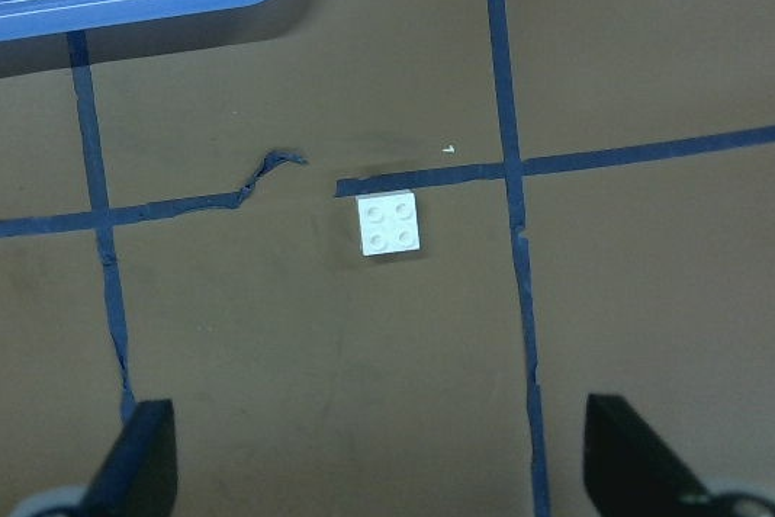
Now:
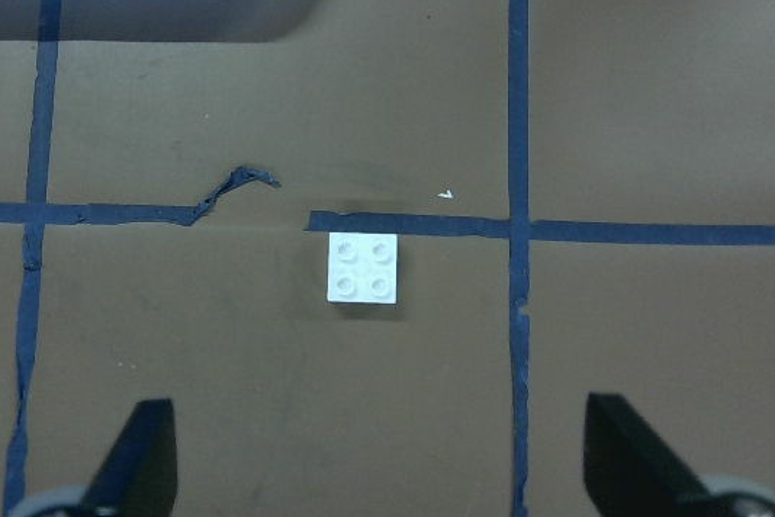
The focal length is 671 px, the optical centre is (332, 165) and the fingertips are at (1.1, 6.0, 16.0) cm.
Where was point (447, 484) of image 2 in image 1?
[476, 378]
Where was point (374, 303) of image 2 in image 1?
[402, 251]
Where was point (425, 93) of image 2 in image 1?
[420, 63]
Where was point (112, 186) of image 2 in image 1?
[164, 185]
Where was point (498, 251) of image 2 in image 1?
[497, 190]
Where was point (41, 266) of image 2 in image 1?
[116, 261]
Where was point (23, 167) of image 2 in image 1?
[83, 181]
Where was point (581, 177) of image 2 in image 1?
[560, 117]
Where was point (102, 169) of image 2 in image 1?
[152, 172]
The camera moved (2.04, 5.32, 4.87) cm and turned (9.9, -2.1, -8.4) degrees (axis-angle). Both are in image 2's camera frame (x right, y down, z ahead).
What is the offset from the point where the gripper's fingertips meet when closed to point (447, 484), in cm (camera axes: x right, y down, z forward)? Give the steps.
Match in image 1: (476, 378)
Lens distortion: small
Without the rotation = (476, 378) rotated by (-9.9, 2.1, 8.4) degrees = (470, 540)
Parallax in y = 540 - 484 = 56 px
Pixels from centre = 540 - 165 = 375 px
Depth = (focal length * move down - pixels from centre * move ahead) / parallax = (671 * 5.32 - 375 * 4.87) / 56 = (3569.72 - 1826.25) / 56 = 1743.47 / 56 = 31.1 cm
Right of the camera = (x - centre x) * depth / focal length = (447 - 332) * 31.1 / 671 = 5.3 cm
Down from the camera = (y - centre y) * depth / focal length = (484 - 165) * 31.1 / 671 = 14.8 cm
Offset = (right, down, depth) - fingertips = (5.3, 14.8, 31.1) - (1.1, 6.0, 16.0) = (4.2, 8.8, 15.1) cm
Between the fingers? no
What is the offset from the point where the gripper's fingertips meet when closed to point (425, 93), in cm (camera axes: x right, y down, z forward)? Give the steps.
Match in image 1: (420, 63)
Lens distortion: small
Without the rotation = (420, 63) rotated by (-9.9, 2.1, 8.4) degrees = (450, 195)
Parallax in y = 195 - 93 = 102 px
Pixels from centre = 195 - 165 = 30 px
Depth = (focal length * move down - pixels from centre * move ahead) / parallax = (671 * 5.32 - 30 * 4.87) / 102 = (3569.72 - 146.1) / 102 = 3423.62 / 102 = 33.6 cm
Right of the camera = (x - centre x) * depth / focal length = (425 - 332) * 33.6 / 671 = 4.7 cm
Down from the camera = (y - centre y) * depth / focal length = (93 - 165) * 33.6 / 671 = -3.6 cm
Offset = (right, down, depth) - fingertips = (4.7, -3.6, 33.6) - (1.1, 6.0, 16.0) = (3.6, -9.6, 17.6) cm
Between the fingers? no
